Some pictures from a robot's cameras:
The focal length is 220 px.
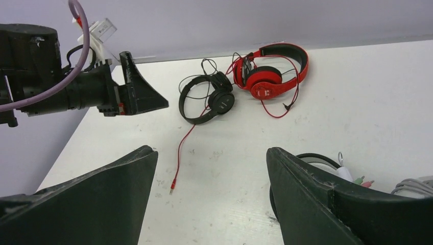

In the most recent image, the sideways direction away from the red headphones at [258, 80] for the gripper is left.
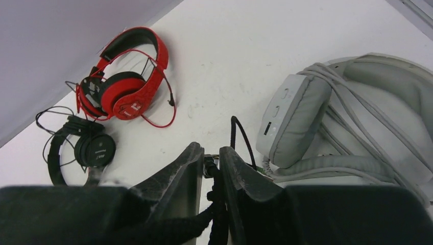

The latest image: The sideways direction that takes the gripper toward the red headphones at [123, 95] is left.
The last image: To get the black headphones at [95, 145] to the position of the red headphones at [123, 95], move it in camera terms 0.063 meters to the right, 0.089 meters up and 0.026 meters back.
